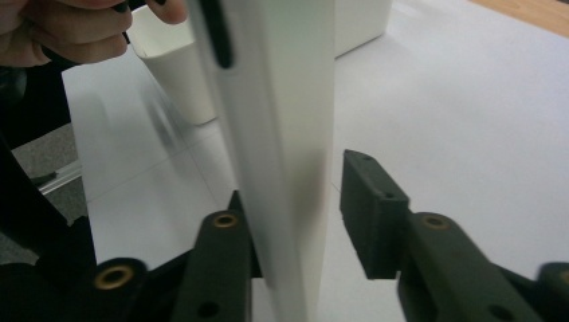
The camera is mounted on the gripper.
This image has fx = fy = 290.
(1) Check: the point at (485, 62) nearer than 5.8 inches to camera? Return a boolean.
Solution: false
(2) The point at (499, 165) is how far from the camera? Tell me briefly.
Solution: The point at (499, 165) appears at a camera distance of 234 millimeters.
